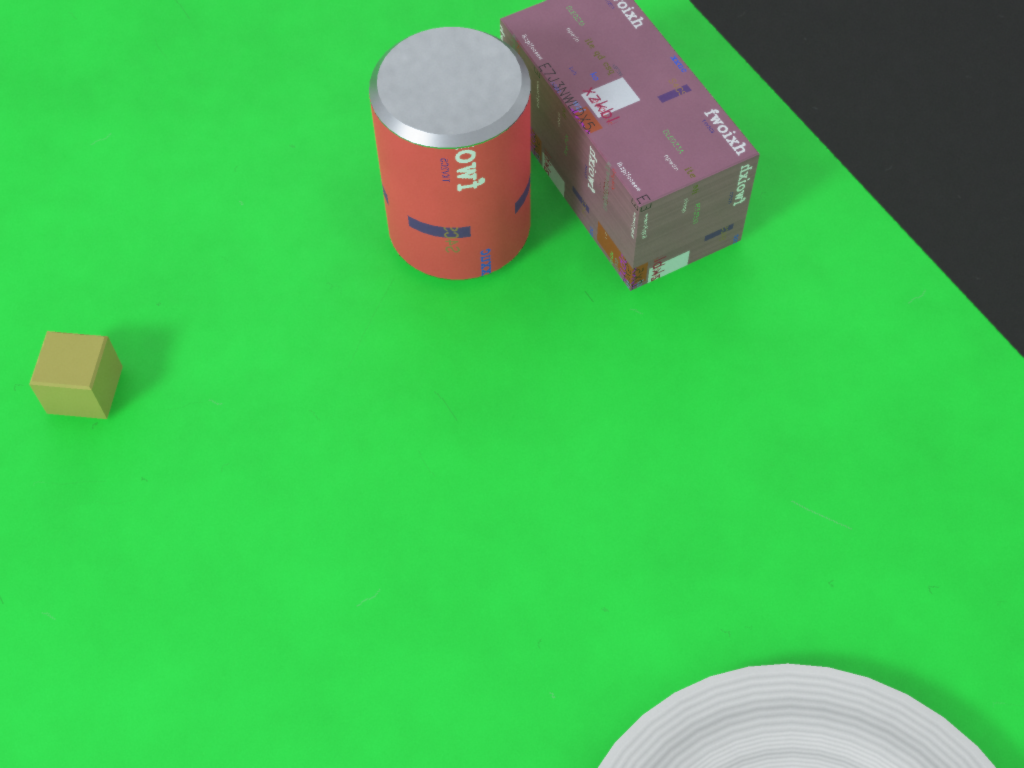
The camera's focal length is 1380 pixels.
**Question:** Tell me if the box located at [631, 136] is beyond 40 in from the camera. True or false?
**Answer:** False

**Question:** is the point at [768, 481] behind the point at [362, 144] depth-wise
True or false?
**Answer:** False

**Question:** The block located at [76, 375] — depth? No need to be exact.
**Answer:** About 25 in.

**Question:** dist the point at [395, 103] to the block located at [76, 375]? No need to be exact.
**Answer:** It's about 8 in.

